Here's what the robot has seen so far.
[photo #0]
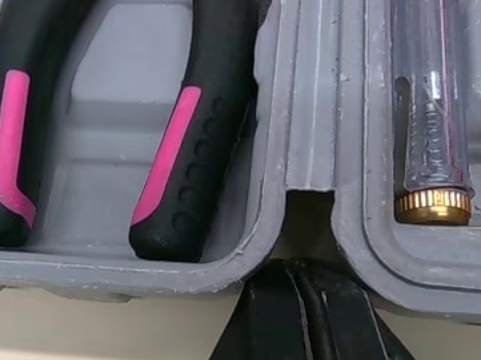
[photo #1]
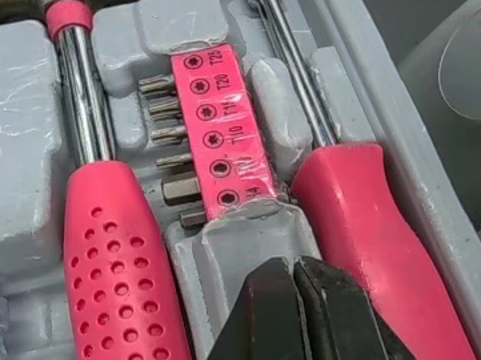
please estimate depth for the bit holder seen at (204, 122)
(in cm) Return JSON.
{"estimate_cm": 12.1}
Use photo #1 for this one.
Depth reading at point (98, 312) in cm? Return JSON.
{"estimate_cm": 9.8}
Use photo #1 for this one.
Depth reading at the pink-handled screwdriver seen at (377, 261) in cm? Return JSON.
{"estimate_cm": 10.0}
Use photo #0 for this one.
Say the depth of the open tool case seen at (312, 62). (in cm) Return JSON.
{"estimate_cm": 9.9}
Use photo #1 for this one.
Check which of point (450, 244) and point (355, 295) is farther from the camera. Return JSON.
{"estimate": "point (450, 244)"}
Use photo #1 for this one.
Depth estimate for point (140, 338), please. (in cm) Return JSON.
{"estimate_cm": 9.5}
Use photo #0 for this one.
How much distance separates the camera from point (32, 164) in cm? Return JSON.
{"estimate_cm": 9.9}
